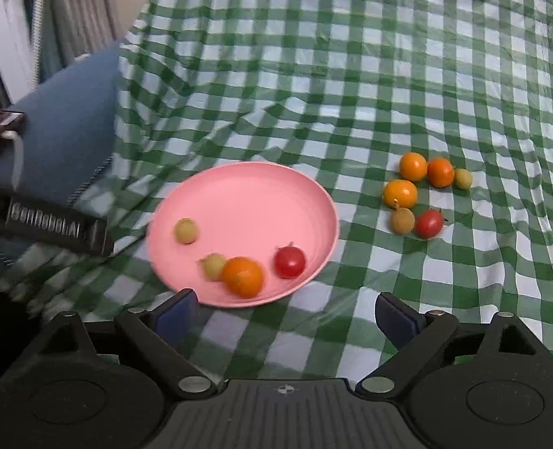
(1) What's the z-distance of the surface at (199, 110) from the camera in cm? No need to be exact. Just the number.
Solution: 50
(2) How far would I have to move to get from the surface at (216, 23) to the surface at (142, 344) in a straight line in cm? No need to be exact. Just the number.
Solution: 61
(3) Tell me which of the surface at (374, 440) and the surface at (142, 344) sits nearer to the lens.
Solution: surface at (374, 440)
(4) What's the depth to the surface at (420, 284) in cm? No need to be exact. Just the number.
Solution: 27
